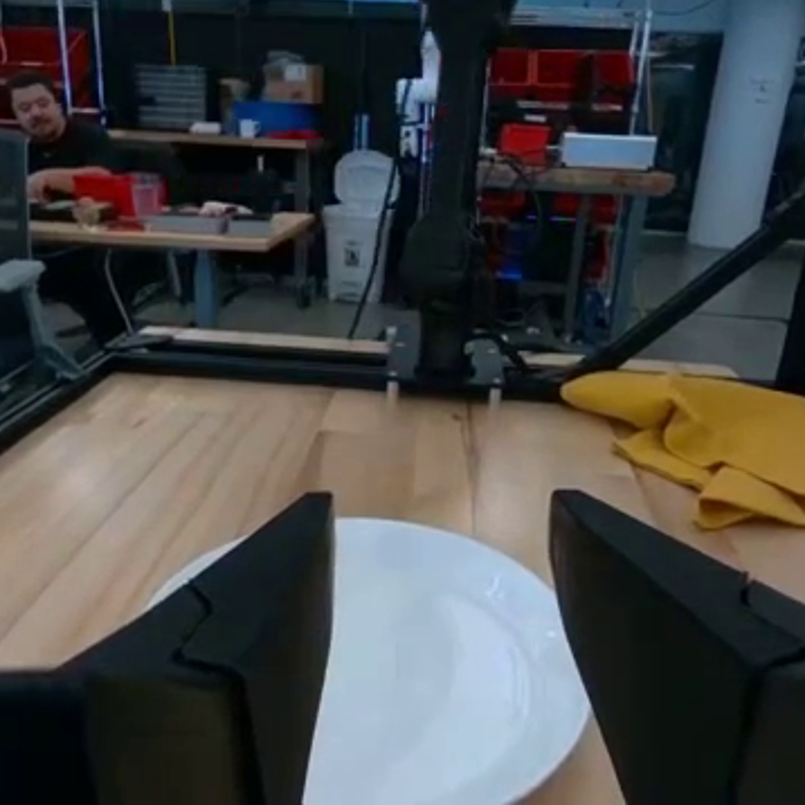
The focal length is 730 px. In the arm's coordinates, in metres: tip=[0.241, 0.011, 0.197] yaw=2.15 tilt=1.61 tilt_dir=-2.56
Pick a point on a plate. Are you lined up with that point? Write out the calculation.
Plate: at (446, 673)
Spot straight below the gripper: below the picture
Gap right in the picture ≈ 0.035 m
Gap up in the picture ≈ 0.223 m
Picture right, in the arm's axes = (cos(yaw), sin(yaw)) = (cos(2.15), sin(2.15)) = (-0.547, 0.837)
Picture up, in the arm's axes = (-sin(yaw), cos(yaw)) = (-0.837, -0.547)
Move = gap right · picture right + gap up · picture up = 0.035 · (-0.547, 0.837) + 0.223 · (-0.837, -0.547) = (-0.206, -0.093) m
Target = tip + move = (0.241, 0.011) + (-0.206, -0.093) = (0.035, -0.082) m
Distance to move = √((-0.206)² + (-0.093)²) = 0.226 m
Lined up (within 0.02 m)? 0.226 ≥ 0.02, so no
